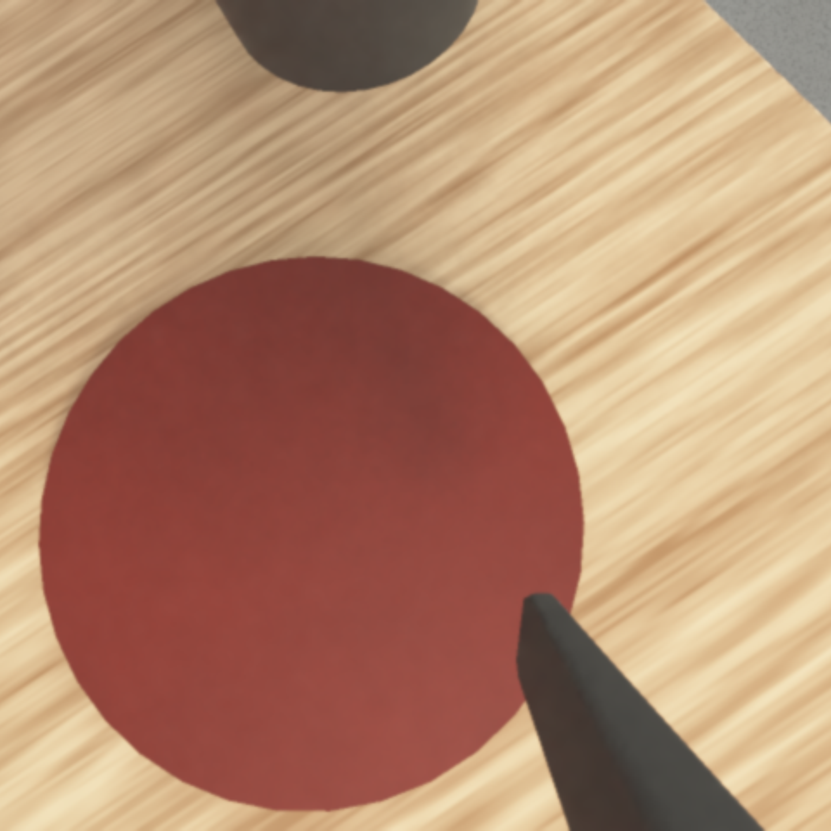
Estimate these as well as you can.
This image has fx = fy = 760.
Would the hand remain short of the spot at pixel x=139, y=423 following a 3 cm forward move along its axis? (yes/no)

Yes.

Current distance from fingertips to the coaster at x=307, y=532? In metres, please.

About 0.039 m.

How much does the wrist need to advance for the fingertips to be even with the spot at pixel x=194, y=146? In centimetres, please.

About 9.0 cm.

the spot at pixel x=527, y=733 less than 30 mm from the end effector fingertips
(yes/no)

No.

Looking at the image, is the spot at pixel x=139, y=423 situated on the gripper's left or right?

Left.

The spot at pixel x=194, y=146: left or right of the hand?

Left.

